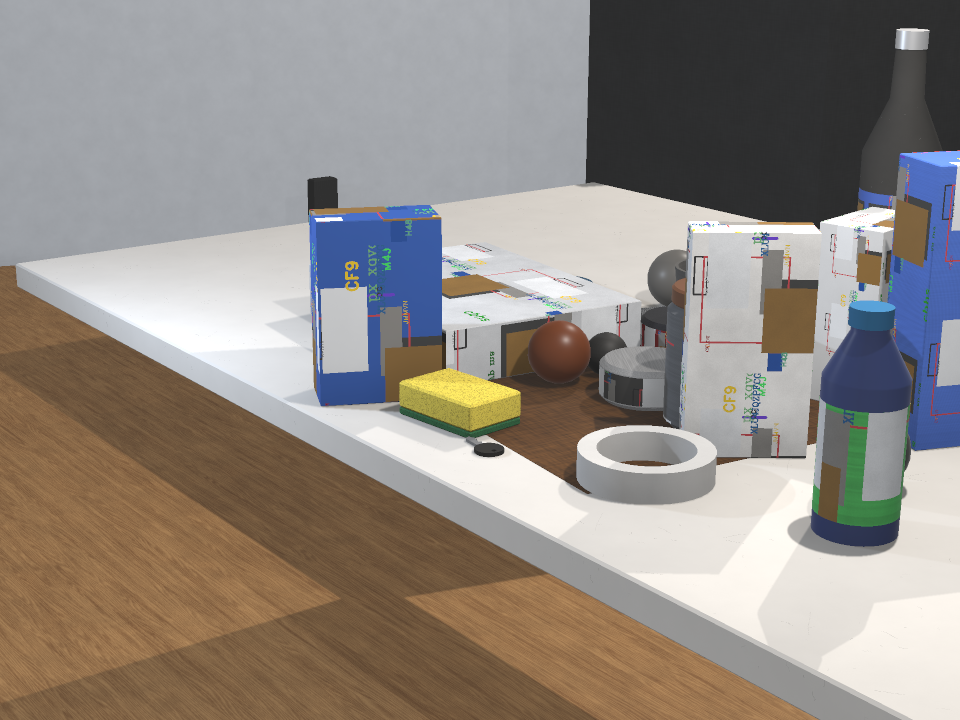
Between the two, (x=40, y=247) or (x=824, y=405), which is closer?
(x=824, y=405)

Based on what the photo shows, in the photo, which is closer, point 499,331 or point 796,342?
point 796,342

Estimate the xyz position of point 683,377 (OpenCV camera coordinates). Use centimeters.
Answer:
(16.0, 1.4, 122.1)

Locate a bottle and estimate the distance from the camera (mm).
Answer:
[862,433], 1034 mm

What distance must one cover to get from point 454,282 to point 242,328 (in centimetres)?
22.2

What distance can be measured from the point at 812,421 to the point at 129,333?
0.708m

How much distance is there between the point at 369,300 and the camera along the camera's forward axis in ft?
4.313

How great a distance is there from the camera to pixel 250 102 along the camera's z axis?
14.795 ft

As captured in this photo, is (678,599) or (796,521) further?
(796,521)

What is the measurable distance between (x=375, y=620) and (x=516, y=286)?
37.00 inches

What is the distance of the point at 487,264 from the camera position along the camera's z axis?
1609 millimetres

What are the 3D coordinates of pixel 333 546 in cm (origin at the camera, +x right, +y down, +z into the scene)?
(-24.3, 30.9, 257.6)

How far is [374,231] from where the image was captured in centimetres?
129.8

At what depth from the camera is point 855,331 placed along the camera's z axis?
103.7 centimetres

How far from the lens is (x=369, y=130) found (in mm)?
4630

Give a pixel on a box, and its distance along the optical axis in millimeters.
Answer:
[749,336], 1189 millimeters

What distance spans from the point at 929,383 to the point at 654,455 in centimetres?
22.5

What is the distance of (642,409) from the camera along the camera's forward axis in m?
1.325

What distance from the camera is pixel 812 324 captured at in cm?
118.6
